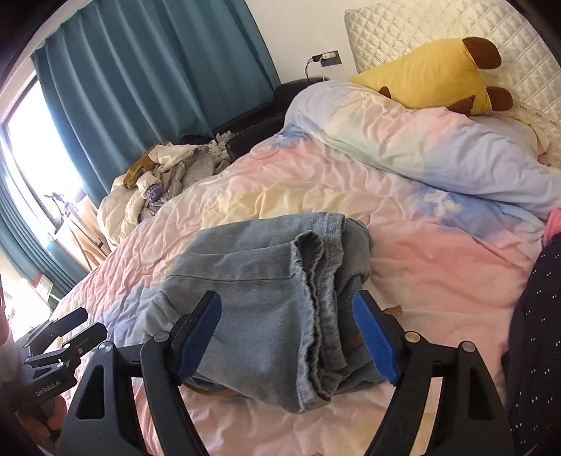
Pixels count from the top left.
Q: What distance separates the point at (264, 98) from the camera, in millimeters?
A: 1482 mm
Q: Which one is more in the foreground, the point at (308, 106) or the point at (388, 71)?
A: The point at (388, 71)
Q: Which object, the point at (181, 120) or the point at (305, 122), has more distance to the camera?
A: The point at (181, 120)
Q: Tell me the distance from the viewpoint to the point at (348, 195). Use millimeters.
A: 365 mm
